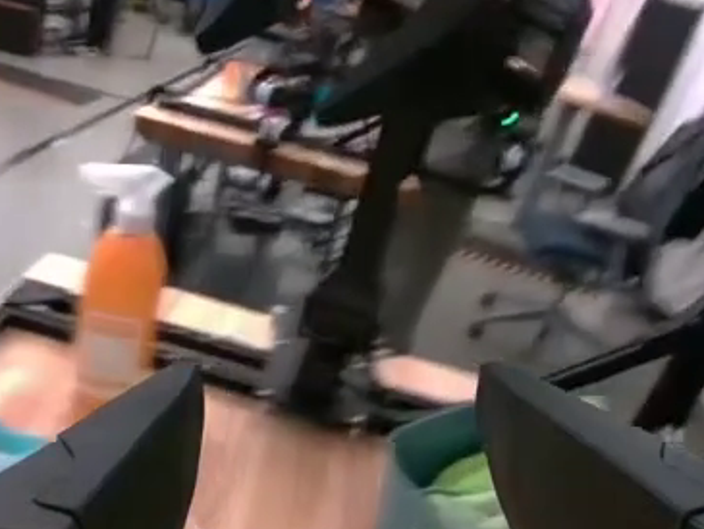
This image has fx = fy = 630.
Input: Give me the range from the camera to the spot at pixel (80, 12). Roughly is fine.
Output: Estimated at 5.05 m.
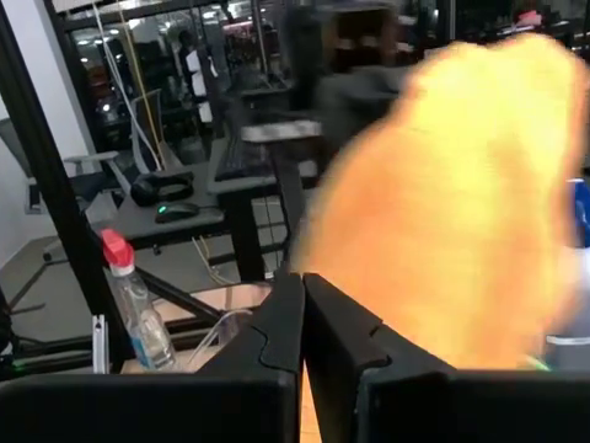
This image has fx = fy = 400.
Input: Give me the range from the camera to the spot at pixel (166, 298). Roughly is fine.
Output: Estimated at 0.68 m.
